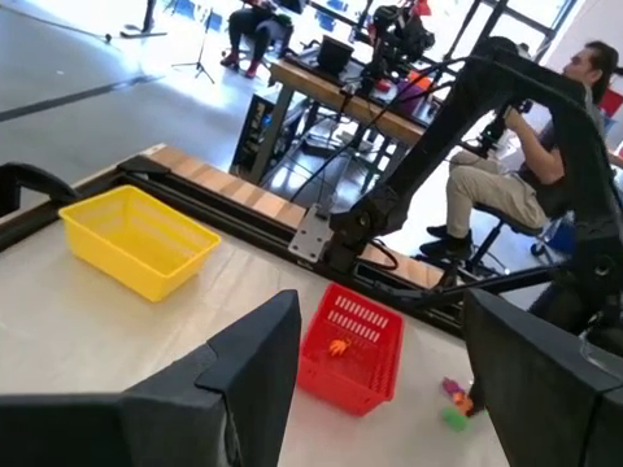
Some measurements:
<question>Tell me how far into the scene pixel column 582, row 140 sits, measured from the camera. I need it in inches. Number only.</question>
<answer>17.1</answer>
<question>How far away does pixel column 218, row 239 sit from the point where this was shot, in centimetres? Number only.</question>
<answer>55.6</answer>
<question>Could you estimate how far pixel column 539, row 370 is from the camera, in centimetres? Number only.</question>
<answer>6.9</answer>
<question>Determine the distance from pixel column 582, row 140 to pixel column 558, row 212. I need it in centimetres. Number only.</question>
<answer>9.1</answer>
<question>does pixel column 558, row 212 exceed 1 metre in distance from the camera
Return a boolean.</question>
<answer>False</answer>
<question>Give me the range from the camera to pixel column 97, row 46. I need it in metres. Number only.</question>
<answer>3.517</answer>
